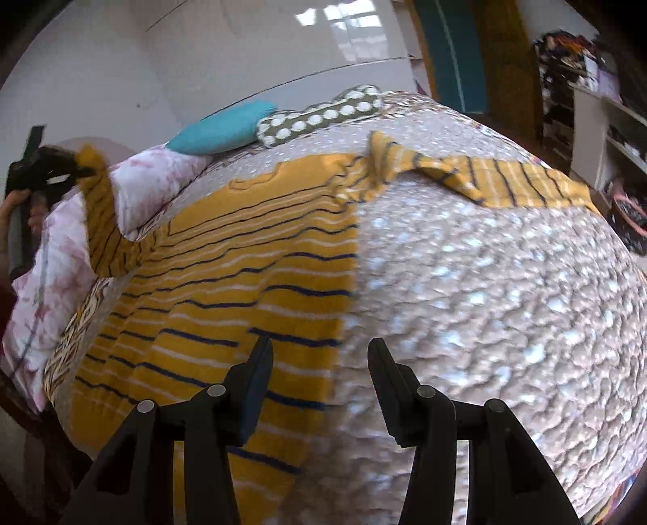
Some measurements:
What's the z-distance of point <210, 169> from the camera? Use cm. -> Approximately 86.1 centimeters.
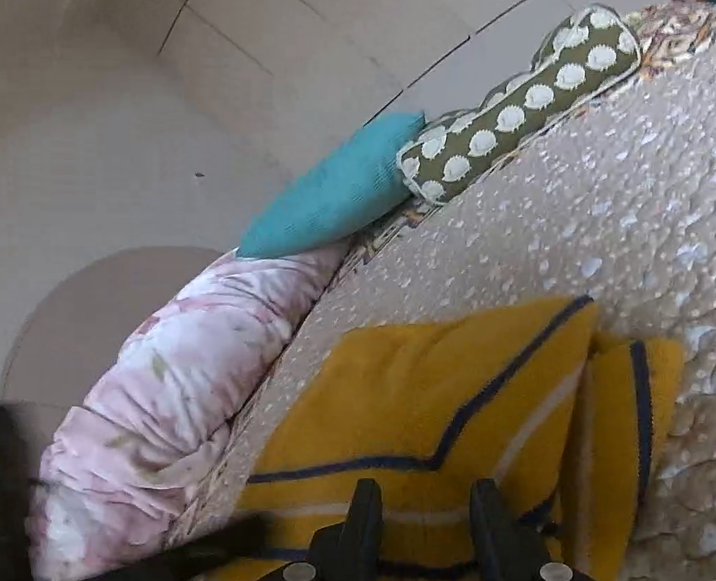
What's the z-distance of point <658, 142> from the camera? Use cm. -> Approximately 25.6 centimeters.
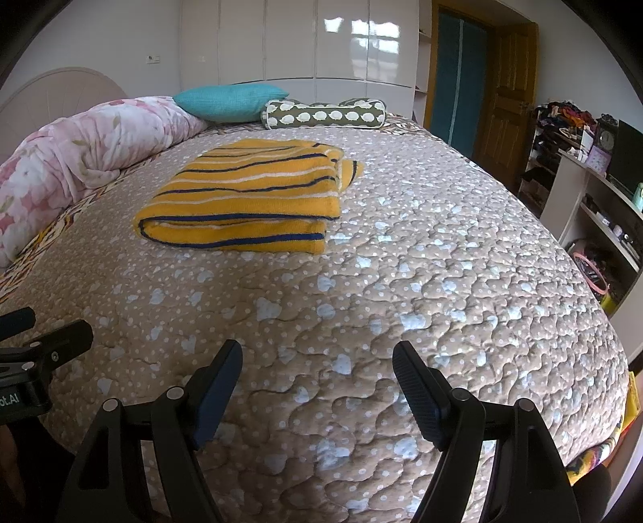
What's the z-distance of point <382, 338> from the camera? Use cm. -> Approximately 14.8 centimeters.
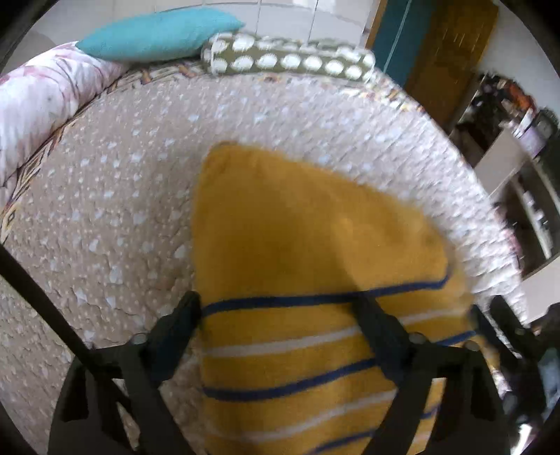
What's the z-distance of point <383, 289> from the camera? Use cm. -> Approximately 10.8 centimeters.
